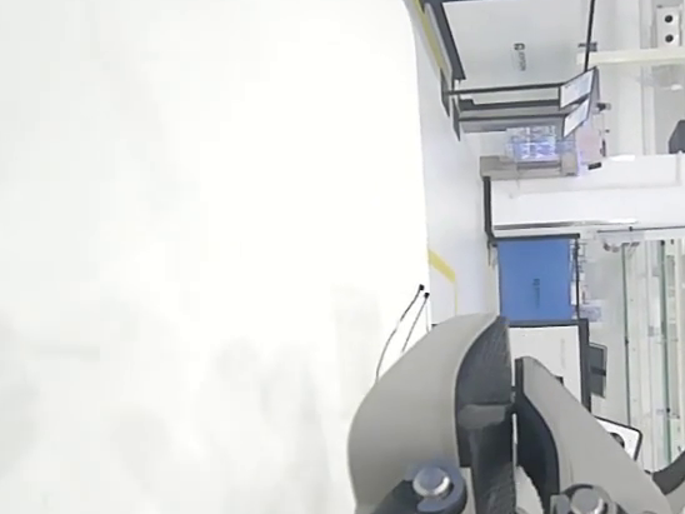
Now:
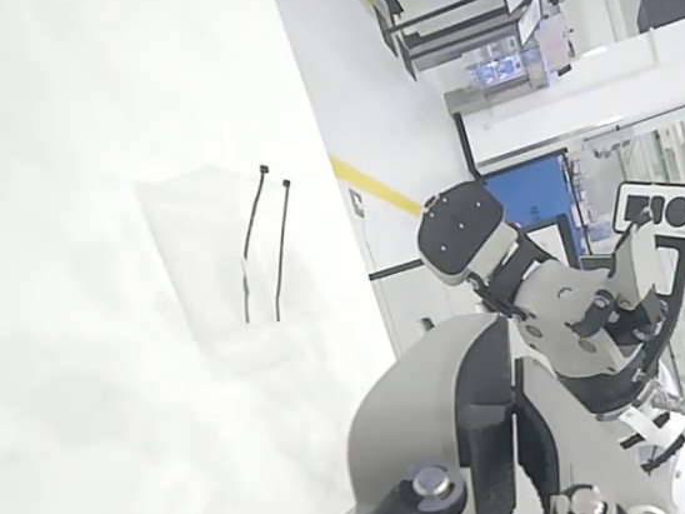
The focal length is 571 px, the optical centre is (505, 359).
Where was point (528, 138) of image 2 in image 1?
[547, 215]
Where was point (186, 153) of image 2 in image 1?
[359, 253]
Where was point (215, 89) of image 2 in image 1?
[378, 197]
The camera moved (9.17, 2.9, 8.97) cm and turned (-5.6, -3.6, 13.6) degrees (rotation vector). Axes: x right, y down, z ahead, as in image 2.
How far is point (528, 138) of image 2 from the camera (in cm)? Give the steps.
In image 1: (547, 215)
Lens distortion: small
With the camera's turn undone = (547, 215) rotated by (5.6, 3.6, -13.6) degrees = (542, 143)
Parallax in x = 542 − 528 = 14 px
Pixels from centre = 542 − 505 = 37 px
Depth = (focal length × move right − pixels from centre × move ahead) ÷ parallax = (571 × 9.17 − 37 × 8.97) ÷ 14 = (5236.07 − 331.89) ÷ 14 = 4904.18 ÷ 14 = 350.3 cm
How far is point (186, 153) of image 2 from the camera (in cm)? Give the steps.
In image 1: (359, 253)
Lens distortion: small
With the camera's turn undone = (359, 253) rotated by (5.6, 3.6, -13.6) degrees = (366, 230)
Parallax in x = 366 − 186 = 180 px
Pixels from centre = 366 − 505 = -139 px
Depth = (focal length × move right − pixels from centre × move ahead) ÷ parallax = (571 × 9.17 − (-139) × 8.97) ÷ 180 = (5236.07 − (-1246.83)) ÷ 180 = 6482.9 ÷ 180 = 36.0 cm
